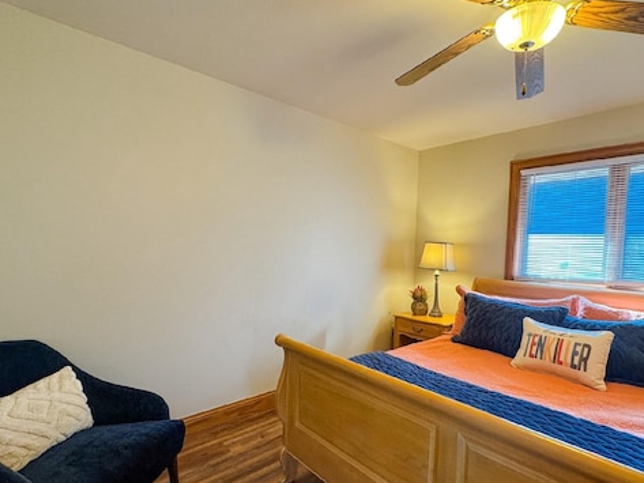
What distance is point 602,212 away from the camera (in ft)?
8.59

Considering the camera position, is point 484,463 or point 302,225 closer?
point 484,463

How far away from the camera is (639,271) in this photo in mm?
2400

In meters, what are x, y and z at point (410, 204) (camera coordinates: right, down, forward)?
(1.00, -0.40, 3.92)

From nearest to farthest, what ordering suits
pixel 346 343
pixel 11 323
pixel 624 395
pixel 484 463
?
pixel 484 463 → pixel 624 395 → pixel 11 323 → pixel 346 343

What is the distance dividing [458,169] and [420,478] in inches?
119

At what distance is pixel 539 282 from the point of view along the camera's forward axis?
2899 mm

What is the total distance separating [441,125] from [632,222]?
5.53 ft

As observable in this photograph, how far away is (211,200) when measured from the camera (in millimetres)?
2599

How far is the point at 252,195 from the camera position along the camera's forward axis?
2.78 meters

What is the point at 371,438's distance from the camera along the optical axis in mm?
1450

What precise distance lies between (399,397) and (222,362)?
5.57 feet

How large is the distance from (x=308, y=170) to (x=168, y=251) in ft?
4.18

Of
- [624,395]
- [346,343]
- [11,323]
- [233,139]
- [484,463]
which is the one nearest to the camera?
[484,463]

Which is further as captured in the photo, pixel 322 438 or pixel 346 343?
pixel 346 343

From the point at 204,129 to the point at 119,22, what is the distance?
69 centimetres

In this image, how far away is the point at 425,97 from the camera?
2.61 metres

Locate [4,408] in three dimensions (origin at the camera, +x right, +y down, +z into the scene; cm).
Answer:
(-125, 68, 153)

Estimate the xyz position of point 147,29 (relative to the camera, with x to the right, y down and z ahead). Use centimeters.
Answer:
(-90, -111, 210)

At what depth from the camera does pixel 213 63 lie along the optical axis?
7.90 ft

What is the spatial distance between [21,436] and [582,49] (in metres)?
3.21

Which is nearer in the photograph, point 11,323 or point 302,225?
point 11,323

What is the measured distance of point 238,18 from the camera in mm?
1922
